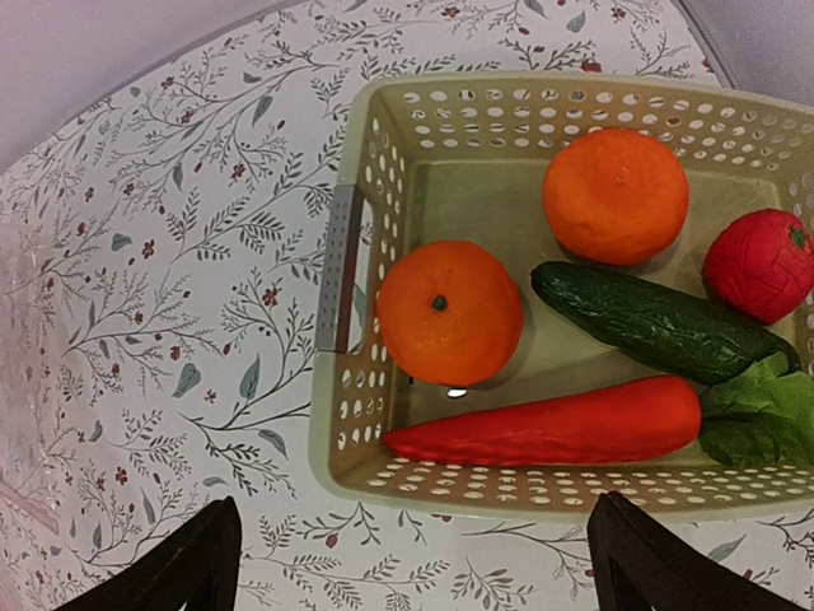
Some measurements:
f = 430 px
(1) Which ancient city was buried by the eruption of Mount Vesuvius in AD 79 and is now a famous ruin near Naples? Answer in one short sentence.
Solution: The city was Pompeii.
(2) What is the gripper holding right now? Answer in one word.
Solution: Nothing
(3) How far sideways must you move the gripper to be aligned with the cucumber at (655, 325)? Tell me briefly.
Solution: 12.5 cm right, roughly.
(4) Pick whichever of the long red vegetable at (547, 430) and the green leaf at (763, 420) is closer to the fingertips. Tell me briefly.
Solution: The nearer one: the long red vegetable.
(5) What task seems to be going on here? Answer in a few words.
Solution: Sorting or picking produce
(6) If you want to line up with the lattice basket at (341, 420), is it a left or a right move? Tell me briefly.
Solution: Left, judging by the image.
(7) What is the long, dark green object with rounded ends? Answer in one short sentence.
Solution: It is a cucumber, possibly a toy one.
